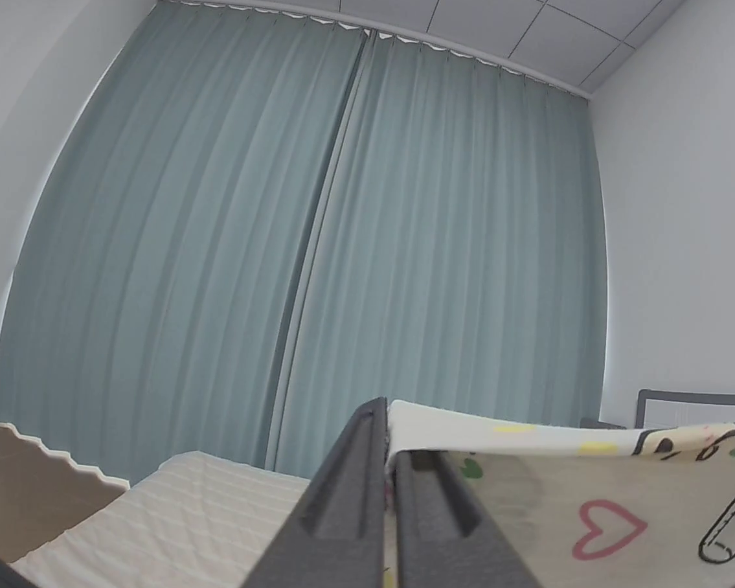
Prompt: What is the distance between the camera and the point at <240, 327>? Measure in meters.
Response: 1.5 m

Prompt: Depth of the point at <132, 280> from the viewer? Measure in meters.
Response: 1.5 m

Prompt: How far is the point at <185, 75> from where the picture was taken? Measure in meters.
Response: 1.6 m

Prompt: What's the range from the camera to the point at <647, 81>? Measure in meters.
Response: 1.4 m

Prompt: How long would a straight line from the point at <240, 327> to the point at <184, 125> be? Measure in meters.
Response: 1.1 m

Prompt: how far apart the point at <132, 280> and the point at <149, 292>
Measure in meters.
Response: 0.1 m

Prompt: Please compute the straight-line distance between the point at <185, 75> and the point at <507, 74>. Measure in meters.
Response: 2.1 m

